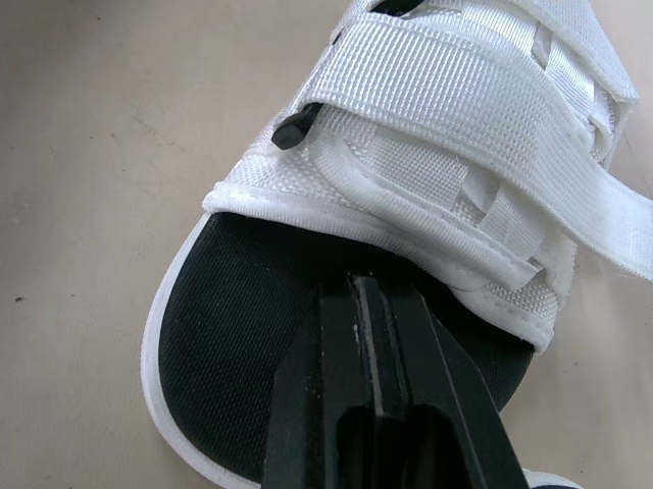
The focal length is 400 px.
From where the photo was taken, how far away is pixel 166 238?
112 mm

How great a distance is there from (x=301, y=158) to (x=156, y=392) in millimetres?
58

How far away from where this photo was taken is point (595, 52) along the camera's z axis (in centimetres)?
11.2

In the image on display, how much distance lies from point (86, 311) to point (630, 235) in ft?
0.490

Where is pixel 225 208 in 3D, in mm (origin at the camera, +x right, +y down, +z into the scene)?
(-22, -8, 86)

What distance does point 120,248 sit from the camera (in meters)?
0.107

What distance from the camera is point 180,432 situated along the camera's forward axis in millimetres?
81

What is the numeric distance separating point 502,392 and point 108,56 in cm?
15.9

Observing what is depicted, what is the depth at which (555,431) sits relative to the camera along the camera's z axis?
0.471 feet

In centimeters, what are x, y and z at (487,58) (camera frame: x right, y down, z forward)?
(3.3, -3.9, 8.1)

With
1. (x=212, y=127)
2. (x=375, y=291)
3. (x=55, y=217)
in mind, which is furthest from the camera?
(x=212, y=127)

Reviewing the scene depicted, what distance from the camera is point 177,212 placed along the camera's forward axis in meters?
0.117

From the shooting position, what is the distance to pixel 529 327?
9.5cm

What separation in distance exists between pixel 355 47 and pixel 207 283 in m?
0.059

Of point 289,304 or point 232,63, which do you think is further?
point 232,63

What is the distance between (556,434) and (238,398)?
12.5cm

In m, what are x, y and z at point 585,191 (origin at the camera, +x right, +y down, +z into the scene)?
(0.067, -0.015, 0.102)

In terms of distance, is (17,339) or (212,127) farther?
(212,127)

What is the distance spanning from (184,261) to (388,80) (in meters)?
0.058

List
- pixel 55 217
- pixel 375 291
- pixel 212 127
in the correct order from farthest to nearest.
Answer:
pixel 212 127 → pixel 55 217 → pixel 375 291

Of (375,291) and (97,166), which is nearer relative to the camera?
(375,291)

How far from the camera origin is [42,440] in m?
0.085

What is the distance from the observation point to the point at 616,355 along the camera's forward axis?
169 mm
